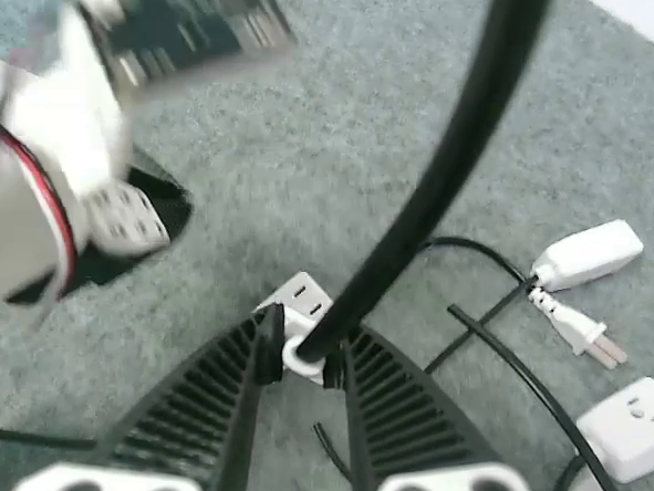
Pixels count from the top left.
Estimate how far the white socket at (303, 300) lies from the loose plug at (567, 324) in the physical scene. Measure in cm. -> They're about 13.7 cm apart.
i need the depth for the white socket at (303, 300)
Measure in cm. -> It's about 24.9 cm away.
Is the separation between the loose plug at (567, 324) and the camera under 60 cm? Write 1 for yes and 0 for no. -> 1
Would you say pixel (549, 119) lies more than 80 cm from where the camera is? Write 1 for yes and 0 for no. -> 0
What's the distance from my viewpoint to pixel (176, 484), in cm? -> Pixel (176, 484) sits about 7.2 cm away.
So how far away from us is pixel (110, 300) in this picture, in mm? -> Looks like 265 mm.
